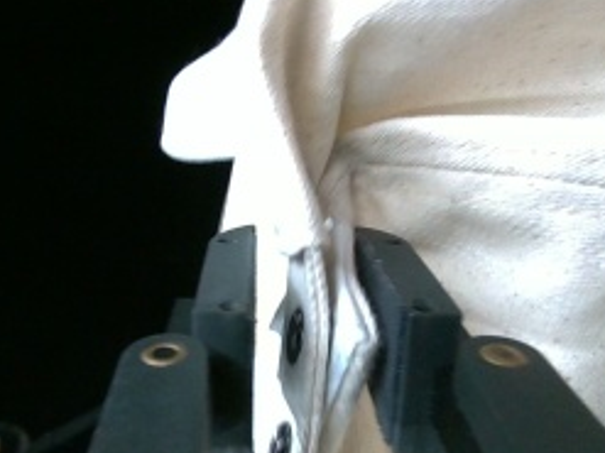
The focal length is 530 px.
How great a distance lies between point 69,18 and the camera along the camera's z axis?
3.212 ft

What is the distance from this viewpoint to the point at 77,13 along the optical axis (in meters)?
0.987

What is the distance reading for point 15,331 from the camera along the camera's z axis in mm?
1017

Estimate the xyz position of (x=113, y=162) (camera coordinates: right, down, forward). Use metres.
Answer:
(-0.396, -0.133, 1.086)

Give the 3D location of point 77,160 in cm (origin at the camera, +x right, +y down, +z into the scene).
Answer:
(-45.3, -13.3, 103.4)

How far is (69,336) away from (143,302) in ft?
0.574

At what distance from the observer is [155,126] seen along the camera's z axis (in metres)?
1.133

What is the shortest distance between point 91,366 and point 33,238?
326mm

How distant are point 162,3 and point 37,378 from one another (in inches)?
32.76

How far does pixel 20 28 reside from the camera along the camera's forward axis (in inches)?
36.38

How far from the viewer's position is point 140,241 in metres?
1.157

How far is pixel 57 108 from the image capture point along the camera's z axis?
99.2cm

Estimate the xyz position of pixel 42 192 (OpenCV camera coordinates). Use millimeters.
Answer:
(-508, -67, 1000)

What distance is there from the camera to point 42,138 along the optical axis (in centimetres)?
98.2

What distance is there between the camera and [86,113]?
1031mm
